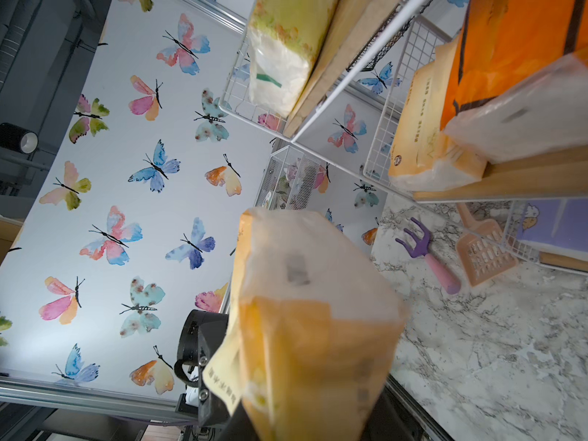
Is the point at [426, 404] or is the point at [139, 371] the farther one from the camera? Return JSON.

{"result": "point at [139, 371]"}

Any idea how far the point at [160, 257] is from the point at [157, 281]? (in meters) Return JSON.

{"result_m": 0.064}

Can you see whether the point at [514, 390] or the point at [160, 257] is farther from the camera? Return JSON.

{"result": "point at [160, 257]"}

From where this photo was taken, how far away is the point at [425, 85]? (in meters) Return JSON.

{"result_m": 0.251}

